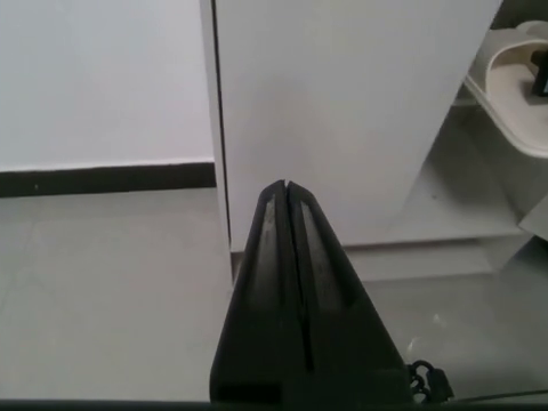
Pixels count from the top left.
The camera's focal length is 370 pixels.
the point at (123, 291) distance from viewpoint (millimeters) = 613
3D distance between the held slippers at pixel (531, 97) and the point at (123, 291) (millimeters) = 617
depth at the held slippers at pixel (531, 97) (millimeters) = 394
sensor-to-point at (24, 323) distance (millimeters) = 569
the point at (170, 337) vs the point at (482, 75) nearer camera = point at (482, 75)
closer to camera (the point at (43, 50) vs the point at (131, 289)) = point at (43, 50)
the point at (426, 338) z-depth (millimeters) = 610
